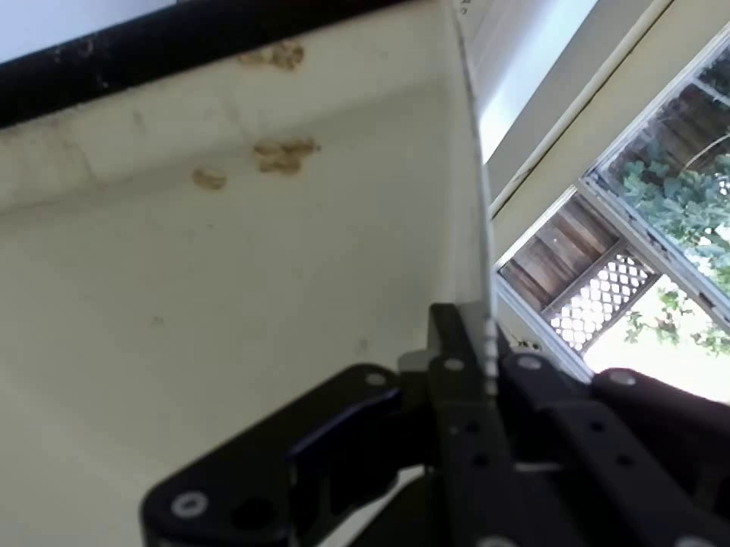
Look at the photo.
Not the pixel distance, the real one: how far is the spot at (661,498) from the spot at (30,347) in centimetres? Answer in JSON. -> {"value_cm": 21.7}
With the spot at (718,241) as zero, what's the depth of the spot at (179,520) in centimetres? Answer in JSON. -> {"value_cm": -312.0}
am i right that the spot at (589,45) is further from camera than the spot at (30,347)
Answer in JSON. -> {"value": true}
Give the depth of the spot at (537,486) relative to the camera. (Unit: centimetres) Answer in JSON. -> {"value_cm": 8.8}
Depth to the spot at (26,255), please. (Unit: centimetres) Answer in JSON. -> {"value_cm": 20.8}
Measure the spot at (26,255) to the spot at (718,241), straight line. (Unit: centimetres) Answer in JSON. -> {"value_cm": 367.8}
